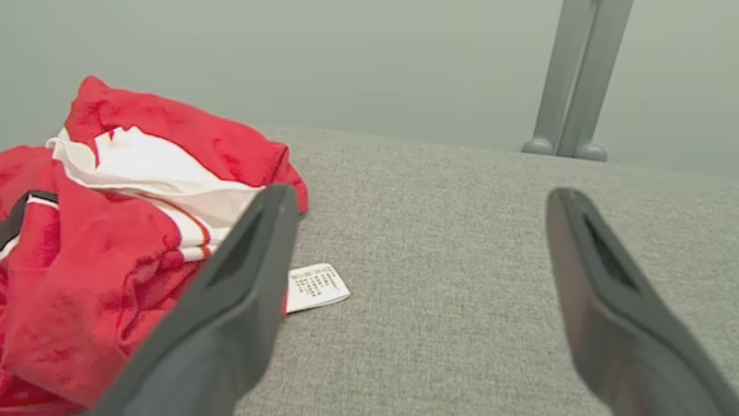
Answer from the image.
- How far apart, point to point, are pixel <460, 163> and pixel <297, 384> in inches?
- 9 inches
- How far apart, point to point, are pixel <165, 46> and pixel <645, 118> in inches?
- 23 inches
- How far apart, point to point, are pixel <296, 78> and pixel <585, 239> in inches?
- 27 inches
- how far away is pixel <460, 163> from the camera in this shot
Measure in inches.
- 17 inches
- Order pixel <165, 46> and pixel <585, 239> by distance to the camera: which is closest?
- Pixel <585, 239>
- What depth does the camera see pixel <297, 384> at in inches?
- 10 inches
